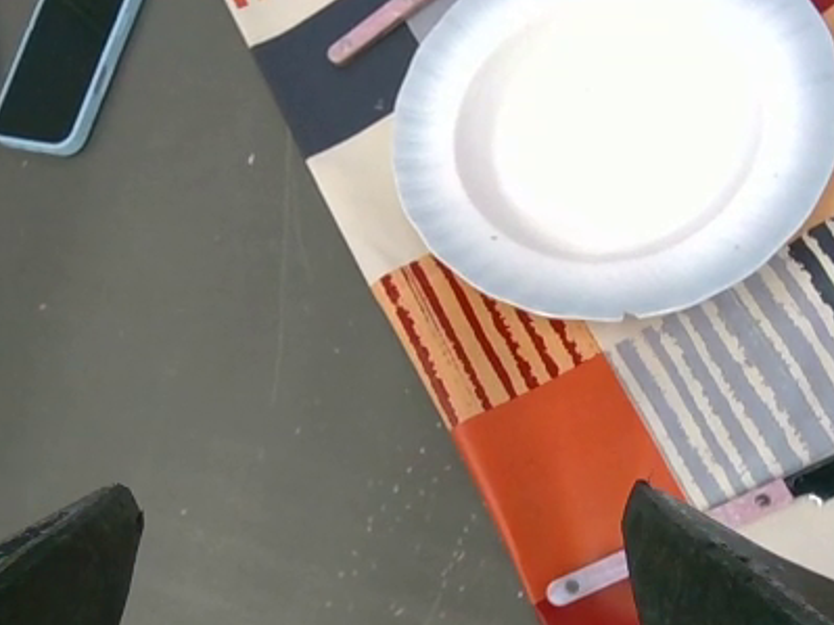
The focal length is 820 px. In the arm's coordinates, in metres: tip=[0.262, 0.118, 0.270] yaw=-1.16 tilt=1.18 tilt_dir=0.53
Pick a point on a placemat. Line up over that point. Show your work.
Placemat: pixel (569, 450)
Spot straight below the gripper: (538, 585)
Gap right in the picture ≈ 0.019 m
Gap up in the picture ≈ 0.063 m
Picture right, in the arm's axes = (cos(yaw), sin(yaw)) = (cos(-1.16), sin(-1.16)) = (0.399, -0.917)
Picture up, in the arm's axes = (-sin(yaw), cos(yaw)) = (0.917, 0.399)
Move = gap right · picture right + gap up · picture up = 0.019 · (0.399, -0.917) + 0.063 · (0.917, 0.399) = (0.065, 0.008) m
Goal = tip + move = (0.262, 0.118) + (0.065, 0.008) = (0.327, 0.126) m
Distance to move = √(0.065² + 0.008²) = 0.065 m
Lined up before moving (within 0.02 m)? 0.065 ≥ 0.02, so no
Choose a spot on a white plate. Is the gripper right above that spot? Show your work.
White plate: pixel (621, 116)
Spot straight below the gripper: (538, 585)
Gap right in the picture ≈ 0.056 m
Gap up in the picture ≈ 0.226 m
Picture right, in the arm's axes = (cos(yaw), sin(yaw)) = (cos(-1.16), sin(-1.16)) = (0.399, -0.917)
Picture up, in the arm's axes = (-sin(yaw), cos(yaw)) = (0.917, 0.399)
Move = gap right · picture right + gap up · picture up = 0.056 · (0.399, -0.917) + 0.226 · (0.917, 0.399) = (0.230, 0.039) m
Goal = tip + move = (0.262, 0.118) + (0.230, 0.039) = (0.492, 0.157) m
Distance to move = √(0.230² + 0.039²) = 0.233 m
Lined up (within 0.02 m)? 0.233 ≥ 0.02, so no
